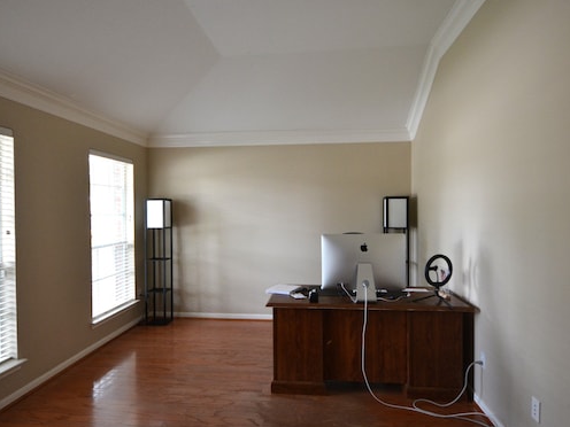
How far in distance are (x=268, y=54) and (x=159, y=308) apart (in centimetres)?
363

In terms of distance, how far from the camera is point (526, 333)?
205 cm

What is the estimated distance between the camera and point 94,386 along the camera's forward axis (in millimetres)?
2917

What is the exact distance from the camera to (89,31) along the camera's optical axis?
8.39 feet

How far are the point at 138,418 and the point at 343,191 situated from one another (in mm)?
3415

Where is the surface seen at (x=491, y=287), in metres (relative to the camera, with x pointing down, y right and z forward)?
(0.51, 1.42, 2.51)

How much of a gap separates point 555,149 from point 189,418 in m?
2.76

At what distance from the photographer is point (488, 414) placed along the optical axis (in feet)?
8.22

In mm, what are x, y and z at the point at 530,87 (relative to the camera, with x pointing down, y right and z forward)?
(-681, 1325, 1990)

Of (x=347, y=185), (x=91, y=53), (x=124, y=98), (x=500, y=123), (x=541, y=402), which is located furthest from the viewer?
(x=347, y=185)

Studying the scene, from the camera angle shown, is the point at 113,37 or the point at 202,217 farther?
the point at 202,217

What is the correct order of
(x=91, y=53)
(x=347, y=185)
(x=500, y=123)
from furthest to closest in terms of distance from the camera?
(x=347, y=185)
(x=91, y=53)
(x=500, y=123)

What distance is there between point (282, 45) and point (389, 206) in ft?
7.40

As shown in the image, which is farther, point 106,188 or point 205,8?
point 106,188

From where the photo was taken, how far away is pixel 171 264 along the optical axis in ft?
15.9

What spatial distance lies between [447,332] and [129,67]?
3.48 m

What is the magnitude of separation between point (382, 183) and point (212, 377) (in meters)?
3.12

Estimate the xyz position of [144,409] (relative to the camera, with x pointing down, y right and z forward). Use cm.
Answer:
(146, -105, 258)

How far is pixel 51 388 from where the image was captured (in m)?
2.85

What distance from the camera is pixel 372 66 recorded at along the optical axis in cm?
371

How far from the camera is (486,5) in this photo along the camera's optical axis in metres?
2.45

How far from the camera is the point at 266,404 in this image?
268 centimetres

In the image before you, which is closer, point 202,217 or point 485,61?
point 485,61
